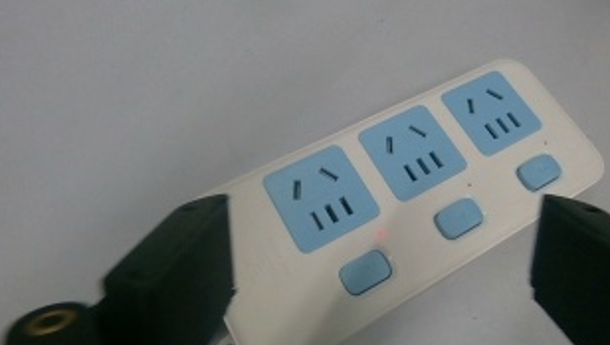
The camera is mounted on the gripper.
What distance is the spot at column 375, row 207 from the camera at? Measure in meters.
0.163 m.
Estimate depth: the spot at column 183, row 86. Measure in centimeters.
22.2 cm.
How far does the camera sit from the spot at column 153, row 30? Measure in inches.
9.3 in.
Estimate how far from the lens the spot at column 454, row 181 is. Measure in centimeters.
16.7 cm.
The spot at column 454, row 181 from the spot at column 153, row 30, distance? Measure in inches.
6.8 in.
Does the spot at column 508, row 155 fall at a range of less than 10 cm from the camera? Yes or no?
No.
